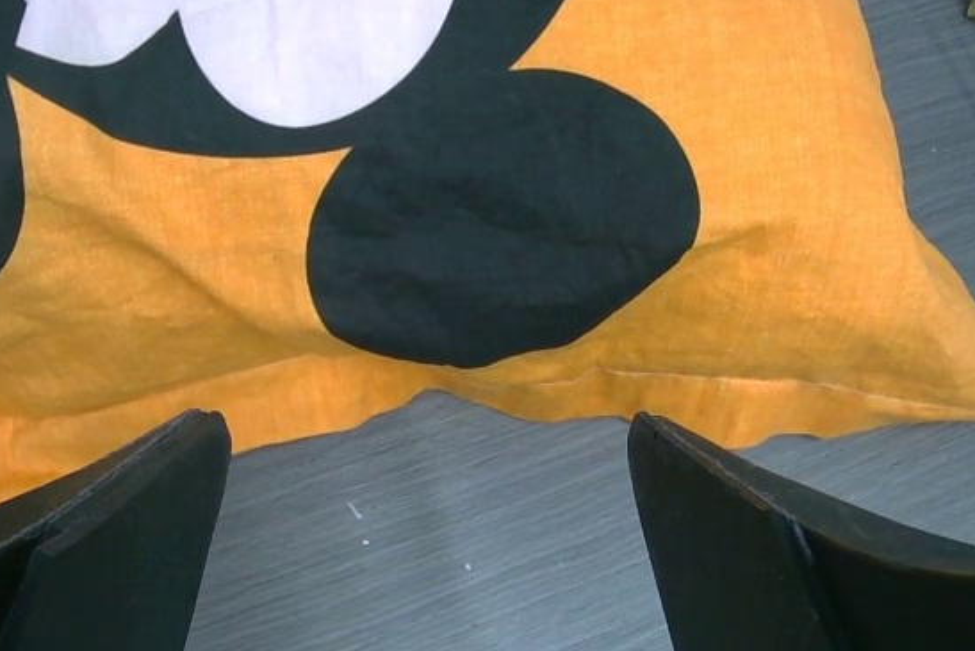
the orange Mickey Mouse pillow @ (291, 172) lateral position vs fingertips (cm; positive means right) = -5
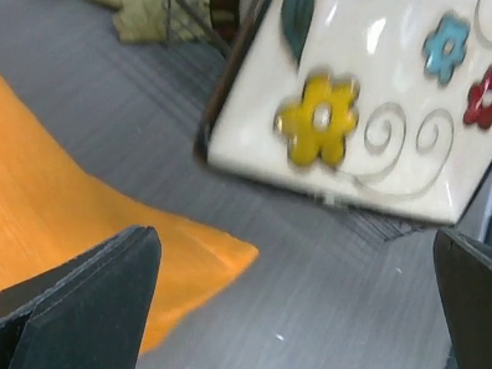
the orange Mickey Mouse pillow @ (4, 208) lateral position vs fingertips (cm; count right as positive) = -17
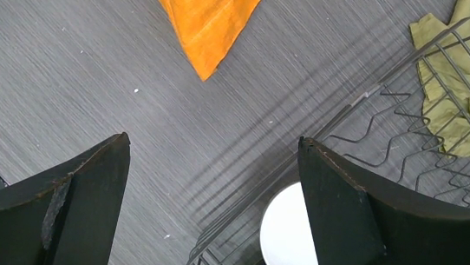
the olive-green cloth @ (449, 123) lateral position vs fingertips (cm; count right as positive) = 30
